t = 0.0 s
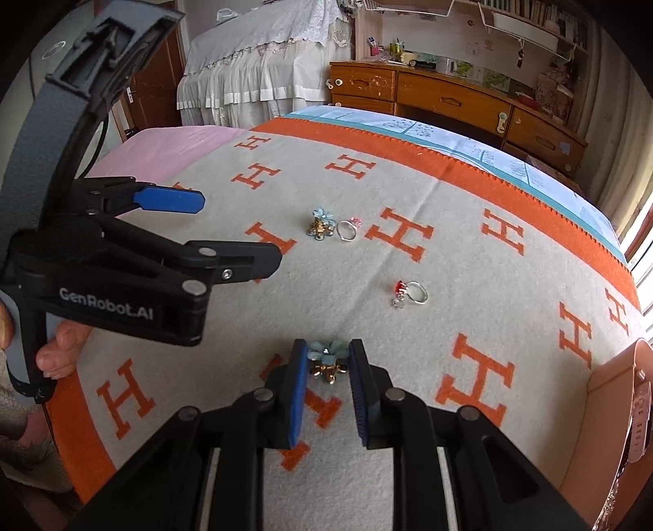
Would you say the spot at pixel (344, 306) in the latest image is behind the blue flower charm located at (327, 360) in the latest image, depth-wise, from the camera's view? Yes.
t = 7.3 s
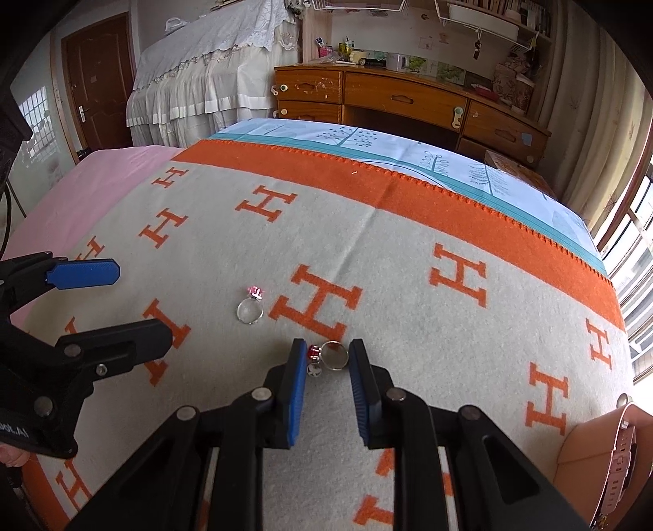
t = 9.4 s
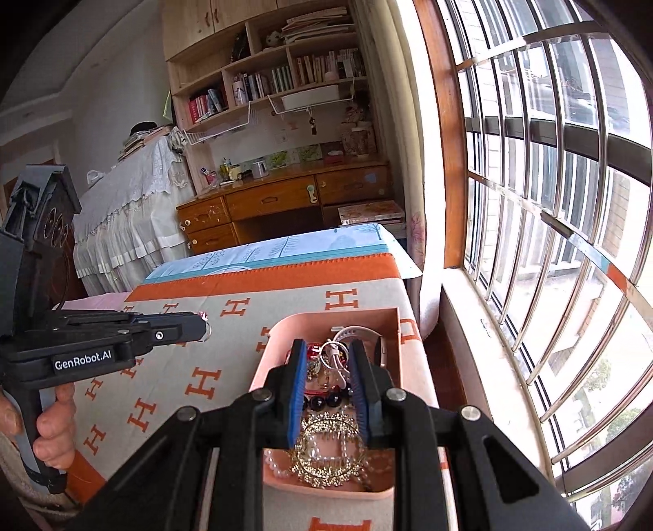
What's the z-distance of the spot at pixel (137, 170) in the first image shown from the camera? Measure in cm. 65.6 cm, roughly.
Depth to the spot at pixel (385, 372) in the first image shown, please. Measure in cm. Its depth is about 9.6 cm.
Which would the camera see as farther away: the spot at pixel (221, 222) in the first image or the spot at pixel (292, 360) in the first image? The spot at pixel (221, 222) in the first image, by depth.
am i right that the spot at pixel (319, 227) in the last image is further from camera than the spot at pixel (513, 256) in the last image Yes.
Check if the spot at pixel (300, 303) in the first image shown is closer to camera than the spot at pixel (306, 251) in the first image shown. Yes.
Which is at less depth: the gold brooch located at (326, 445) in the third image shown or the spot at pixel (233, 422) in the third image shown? the spot at pixel (233, 422) in the third image shown
